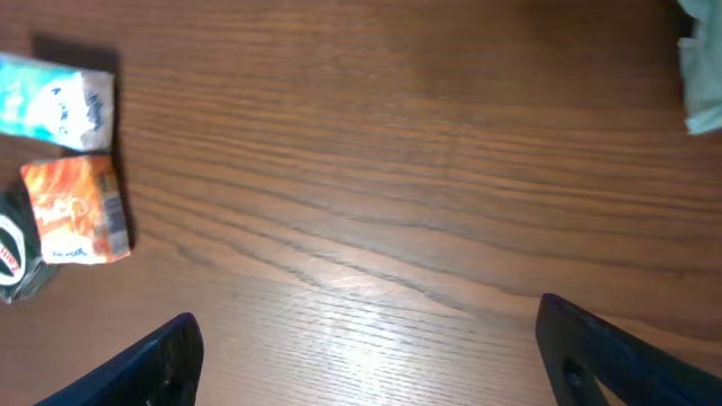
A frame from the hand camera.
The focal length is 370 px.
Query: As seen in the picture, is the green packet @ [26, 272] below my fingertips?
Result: nope
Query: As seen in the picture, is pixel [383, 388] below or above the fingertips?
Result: below
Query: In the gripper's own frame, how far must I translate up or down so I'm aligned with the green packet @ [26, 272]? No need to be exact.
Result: 3 inches down
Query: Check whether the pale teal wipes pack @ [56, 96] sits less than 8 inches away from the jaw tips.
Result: nope
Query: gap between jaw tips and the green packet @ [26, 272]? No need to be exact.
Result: approx. 12 inches
